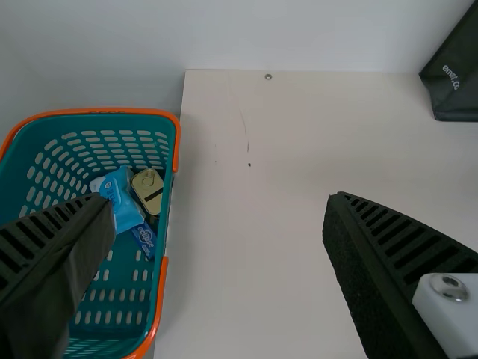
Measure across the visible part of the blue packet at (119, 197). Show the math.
Physical span ≈ 12.3 cm
Edges: (107, 173), (134, 226)
Apparent span = √((134 - 107)² + (226 - 173)²) = 59 px
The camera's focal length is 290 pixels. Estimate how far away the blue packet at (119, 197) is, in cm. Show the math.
Distance from the camera = focal length · physical span / apparent span = 290 · 12.3 / 59 = 60.5 cm
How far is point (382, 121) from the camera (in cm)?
54.9
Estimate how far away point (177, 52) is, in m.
0.563
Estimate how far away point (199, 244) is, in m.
0.436
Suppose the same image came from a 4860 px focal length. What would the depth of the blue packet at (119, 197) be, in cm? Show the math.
Distance from the camera = focal length · physical span / apparent span = 4860 · 12.3 / 59 = 1013.2 cm
